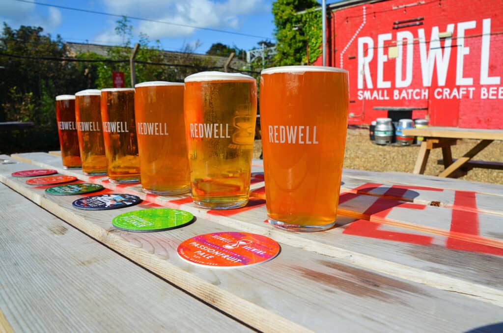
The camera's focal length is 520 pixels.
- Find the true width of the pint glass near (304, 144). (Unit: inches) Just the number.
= 3.2
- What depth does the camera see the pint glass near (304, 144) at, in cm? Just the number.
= 51.9
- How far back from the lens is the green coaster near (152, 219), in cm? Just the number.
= 57.2
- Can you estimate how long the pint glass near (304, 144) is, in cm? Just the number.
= 16.6
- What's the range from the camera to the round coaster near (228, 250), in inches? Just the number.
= 19.0
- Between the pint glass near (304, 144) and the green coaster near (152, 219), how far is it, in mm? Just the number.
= 187
